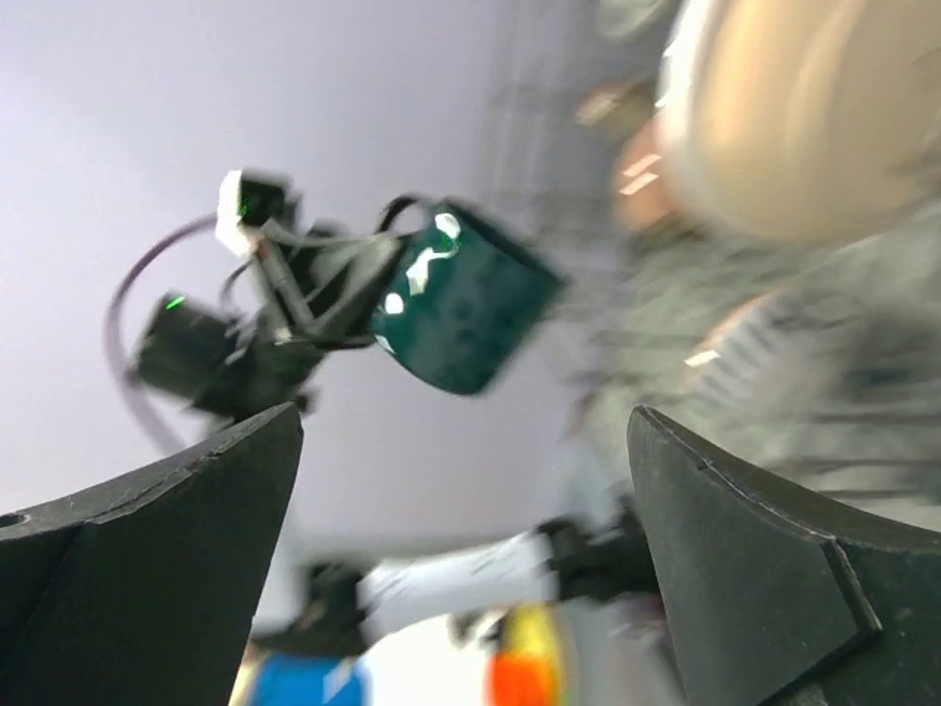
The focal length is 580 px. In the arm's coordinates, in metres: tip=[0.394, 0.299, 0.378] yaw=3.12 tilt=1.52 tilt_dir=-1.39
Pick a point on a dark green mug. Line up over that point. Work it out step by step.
Dark green mug: pixel (468, 293)
Going straight down, the gripper lands: right of the picture
Gap right in the picture ≈ -0.095 m
Gap up in the picture ≈ 0.105 m
Picture right, in the arm's axes = (cos(yaw), sin(yaw)) = (cos(3.12), sin(3.12)) = (-1.000, 0.022)
Picture up, in the arm's axes = (-sin(yaw), cos(yaw)) = (-0.022, -1.000)
Move = gap right × picture right + gap up × picture up = -0.095 × (-1.000, 0.022) + 0.105 × (-0.022, -1.000) = (0.093, -0.107) m
Target = tip + move = (0.394, 0.299) + (0.093, -0.107) = (0.487, 0.192) m
Length of the move = √(0.093² + (-0.107)²) = 0.142 m
Lined up already (within 0.02 m)? 0.142 ≥ 0.02, so no
